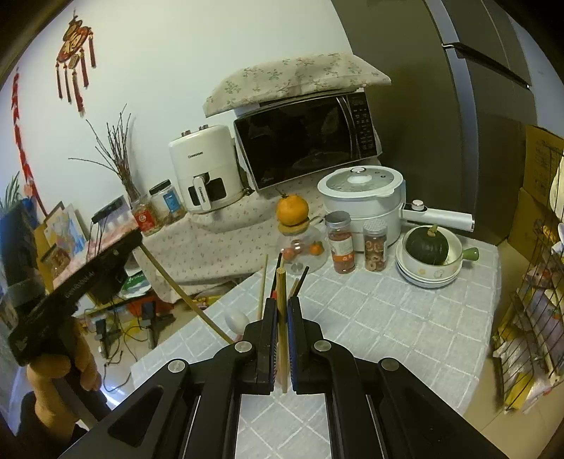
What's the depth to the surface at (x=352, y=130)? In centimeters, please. roughly 60.9 centimeters
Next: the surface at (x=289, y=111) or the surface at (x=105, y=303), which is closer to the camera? the surface at (x=289, y=111)
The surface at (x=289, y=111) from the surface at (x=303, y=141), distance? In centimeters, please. roughly 10.6 centimeters
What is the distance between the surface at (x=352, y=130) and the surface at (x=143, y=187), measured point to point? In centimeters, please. roughly 94.2 centimeters
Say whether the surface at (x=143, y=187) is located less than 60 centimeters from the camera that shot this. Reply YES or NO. NO
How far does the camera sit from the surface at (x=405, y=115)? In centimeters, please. roughly 62.1 centimeters
